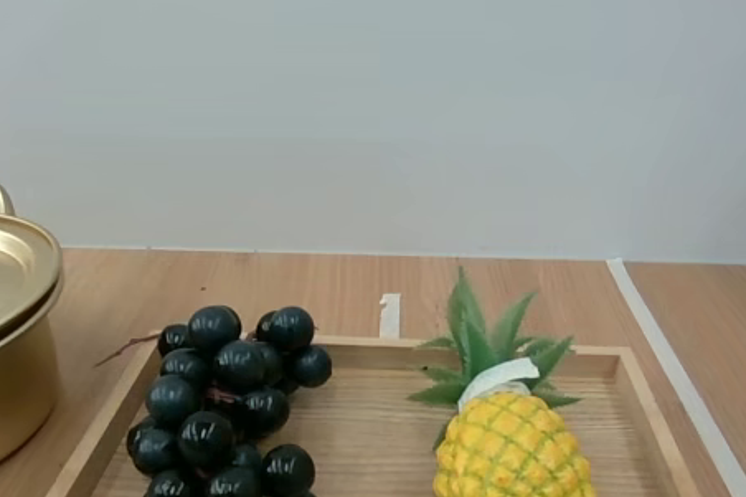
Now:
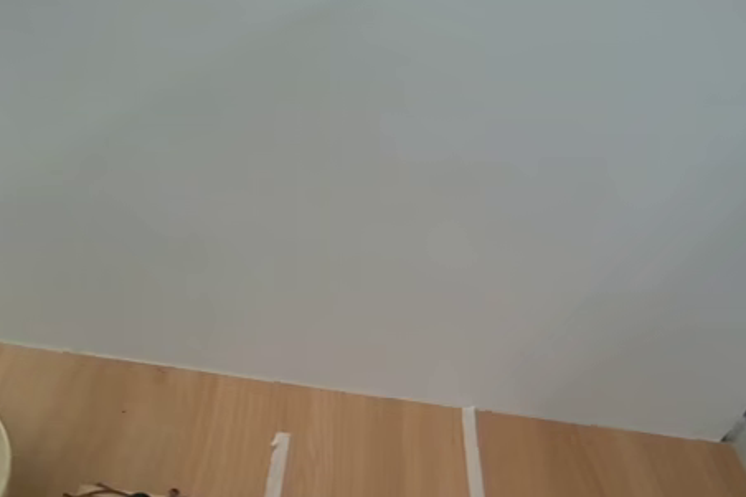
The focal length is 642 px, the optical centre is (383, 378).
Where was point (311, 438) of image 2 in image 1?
[426, 295]
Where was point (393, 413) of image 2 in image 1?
[523, 270]
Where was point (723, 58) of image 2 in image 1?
out of view
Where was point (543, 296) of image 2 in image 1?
[697, 67]
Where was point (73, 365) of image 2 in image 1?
[145, 259]
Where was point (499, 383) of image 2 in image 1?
[650, 217]
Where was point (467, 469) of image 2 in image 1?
[631, 310]
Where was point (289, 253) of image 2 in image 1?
[376, 57]
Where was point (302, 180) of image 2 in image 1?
out of view
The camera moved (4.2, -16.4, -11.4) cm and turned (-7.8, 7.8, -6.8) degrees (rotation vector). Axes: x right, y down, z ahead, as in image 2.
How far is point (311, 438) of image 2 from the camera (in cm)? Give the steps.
Match in image 1: (426, 295)
Lens distortion: small
Corrected for the turn = (426, 295) rotated by (7.8, -7.8, 6.8) degrees = (354, 205)
Disparity in y = 205 - 438 = -233 px
Pixels from centre = 205 - 378 = -173 px
Depth = (focal length × move down - pixels from centre × move ahead) / disparity = (642 × (-16.4) - (-173) × (-11.4)) / (-233) = (-10528.8 - 1972.2) / (-233) = -12501 / (-233) = 53.7 cm
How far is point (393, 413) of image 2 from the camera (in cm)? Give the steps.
Match in image 1: (523, 270)
Lens distortion: small
Corrected for the turn = (523, 270) rotated by (7.8, -7.8, 6.8) degrees = (454, 194)
Disparity in y = 194 - 413 = -219 px
Pixels from centre = 194 - 378 = -184 px
Depth = (focal length × move down - pixels from centre × move ahead) / disparity = (642 × (-16.4) - (-184) × (-11.4)) / (-219) = (-10528.8 - 2097.6) / (-219) = -12626.4 / (-219) = 57.7 cm
